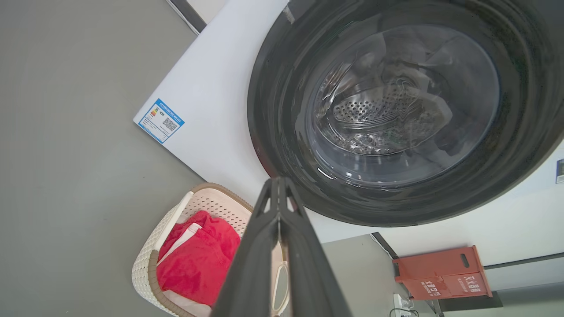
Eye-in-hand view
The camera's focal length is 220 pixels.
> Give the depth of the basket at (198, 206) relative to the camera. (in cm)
47.0 cm
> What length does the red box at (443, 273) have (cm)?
39.9 cm
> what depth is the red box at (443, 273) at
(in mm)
1051 mm
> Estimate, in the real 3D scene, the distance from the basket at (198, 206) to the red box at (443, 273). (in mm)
1271 mm
